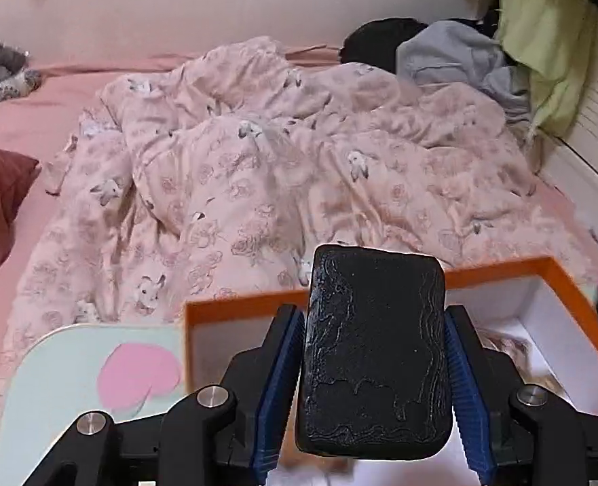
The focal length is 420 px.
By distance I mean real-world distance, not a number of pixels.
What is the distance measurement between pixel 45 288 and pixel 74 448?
1.755 feet

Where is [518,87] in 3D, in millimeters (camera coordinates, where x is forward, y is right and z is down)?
(990, 604, -435)

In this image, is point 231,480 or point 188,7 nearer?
point 231,480

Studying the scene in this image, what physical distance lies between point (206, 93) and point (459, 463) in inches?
37.52

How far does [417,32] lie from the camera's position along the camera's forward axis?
1.137 m

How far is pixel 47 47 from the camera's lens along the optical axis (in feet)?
3.810

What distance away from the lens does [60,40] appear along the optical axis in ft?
3.799

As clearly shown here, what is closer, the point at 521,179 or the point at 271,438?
the point at 271,438

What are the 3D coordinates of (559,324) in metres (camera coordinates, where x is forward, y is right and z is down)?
(0.245, 0.178, 0.061)

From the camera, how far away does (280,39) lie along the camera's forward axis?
128.4cm

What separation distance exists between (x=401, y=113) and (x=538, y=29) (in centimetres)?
42.1

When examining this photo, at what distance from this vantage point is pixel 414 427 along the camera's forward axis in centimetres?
9.0

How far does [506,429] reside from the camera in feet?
0.221

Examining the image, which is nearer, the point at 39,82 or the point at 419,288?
the point at 419,288

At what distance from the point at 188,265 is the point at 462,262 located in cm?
43.2

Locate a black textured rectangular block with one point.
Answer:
(373,356)

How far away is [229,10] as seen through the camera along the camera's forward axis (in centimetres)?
119.8

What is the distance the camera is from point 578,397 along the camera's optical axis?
8.80 inches
